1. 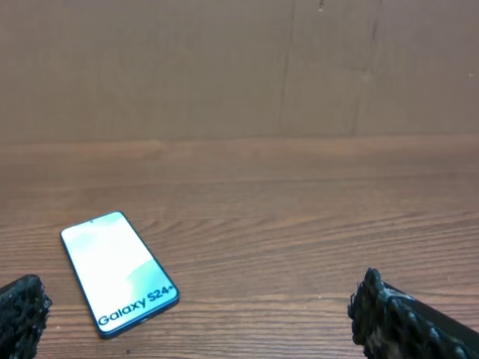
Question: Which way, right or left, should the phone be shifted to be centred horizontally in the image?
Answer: Right.

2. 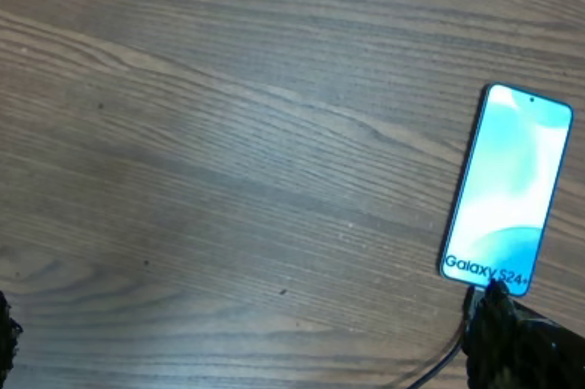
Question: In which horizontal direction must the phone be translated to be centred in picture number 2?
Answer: Left.

